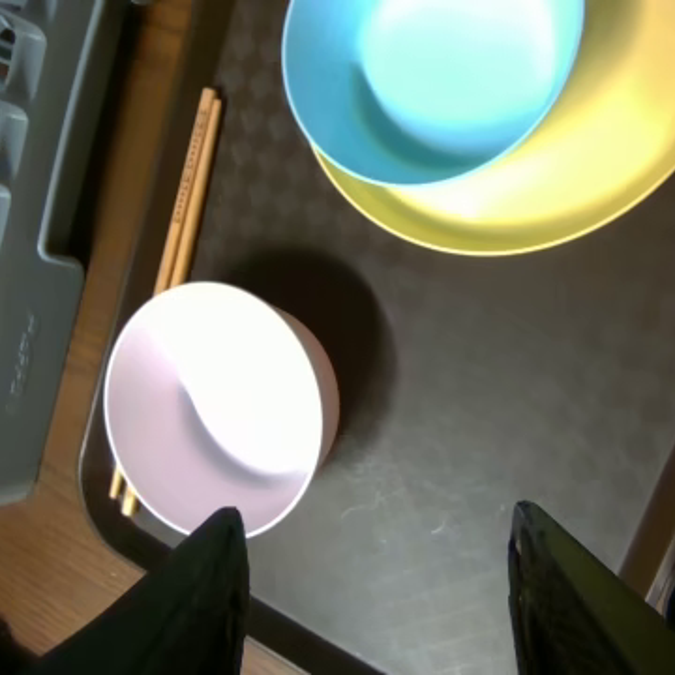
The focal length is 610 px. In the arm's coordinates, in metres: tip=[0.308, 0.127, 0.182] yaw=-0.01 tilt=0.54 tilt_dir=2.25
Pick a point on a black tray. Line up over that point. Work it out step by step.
Black tray: pixel (524, 362)
Going straight down, the gripper lands at: (520, 405)
Gap right in the image ≈ 0.001 m
Gap up in the image ≈ 0.019 m
Image right, in the arm's axes = (cos(yaw), sin(yaw)) = (cos(-0.01), sin(-0.01)) = (1.000, -0.010)
Image up, in the arm's axes = (-sin(yaw), cos(yaw)) = (0.010, 1.000)
Move = gap right * image right + gap up * image up = 0.001 * (1.000, -0.010) + 0.019 * (0.010, 1.000) = (0.001, 0.019) m
Goal = tip + move = (0.308, 0.127) + (0.001, 0.019) = (0.309, 0.146) m
Length of the move = sqrt(0.001^2 + 0.019^2) = 0.019 m
Lined up before the move (within 0.02 m)? 0.019 < 0.02, so yes
